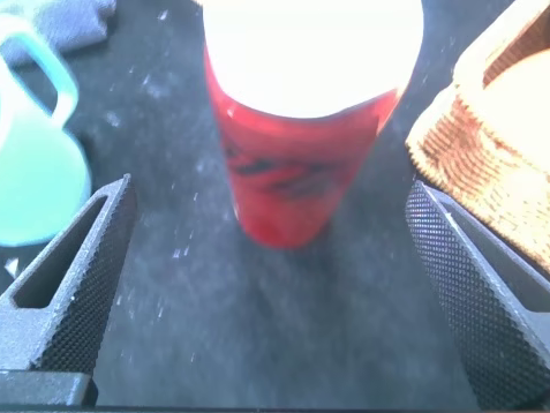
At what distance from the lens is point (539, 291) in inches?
3.57

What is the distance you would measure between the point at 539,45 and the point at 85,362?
11.54 inches

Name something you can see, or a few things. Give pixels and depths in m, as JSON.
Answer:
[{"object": "can", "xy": [309, 114], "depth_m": 0.084}]

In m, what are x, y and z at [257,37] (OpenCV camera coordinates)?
(-0.004, -0.040, 0.089)

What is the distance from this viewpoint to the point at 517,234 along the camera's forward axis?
0.717ft

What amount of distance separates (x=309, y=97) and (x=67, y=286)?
7.0 cm

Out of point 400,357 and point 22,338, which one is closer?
point 22,338

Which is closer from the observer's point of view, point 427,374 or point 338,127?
point 338,127

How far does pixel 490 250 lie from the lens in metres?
0.102

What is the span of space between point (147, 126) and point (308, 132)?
18.3 cm

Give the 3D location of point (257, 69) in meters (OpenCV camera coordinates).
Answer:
(-0.004, -0.031, 0.087)

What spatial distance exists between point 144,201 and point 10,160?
0.089 meters

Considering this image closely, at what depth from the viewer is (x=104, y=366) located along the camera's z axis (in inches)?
7.89

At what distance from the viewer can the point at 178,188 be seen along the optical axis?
232 millimetres

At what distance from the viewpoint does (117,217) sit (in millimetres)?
108

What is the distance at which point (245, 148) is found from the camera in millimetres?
106

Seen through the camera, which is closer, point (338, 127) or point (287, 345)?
point (338, 127)

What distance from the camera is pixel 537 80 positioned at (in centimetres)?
18.1
